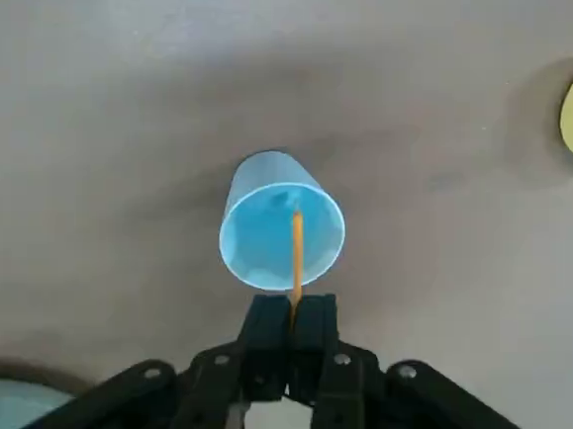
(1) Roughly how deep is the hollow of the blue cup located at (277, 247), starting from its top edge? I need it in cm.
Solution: 8.2
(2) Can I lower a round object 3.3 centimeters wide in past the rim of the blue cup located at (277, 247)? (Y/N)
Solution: Y
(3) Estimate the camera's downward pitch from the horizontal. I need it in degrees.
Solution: 63
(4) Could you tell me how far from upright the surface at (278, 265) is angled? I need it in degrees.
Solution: 5
